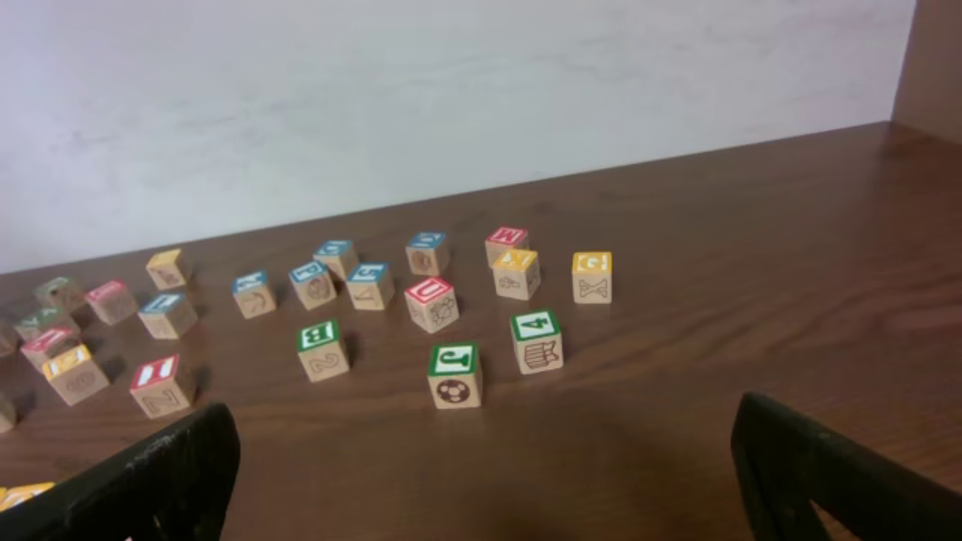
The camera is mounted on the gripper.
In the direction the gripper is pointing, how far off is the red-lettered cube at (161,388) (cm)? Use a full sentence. Counting only the direction the gripper points, the red-lettered cube at (161,388) is ahead of the jaw tips by 20.4 centimeters.
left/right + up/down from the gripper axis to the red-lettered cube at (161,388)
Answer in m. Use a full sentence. To line the gripper up with the red-lettered cube at (161,388) in its own frame, it should move 0.226 meters left and 0.150 meters down.
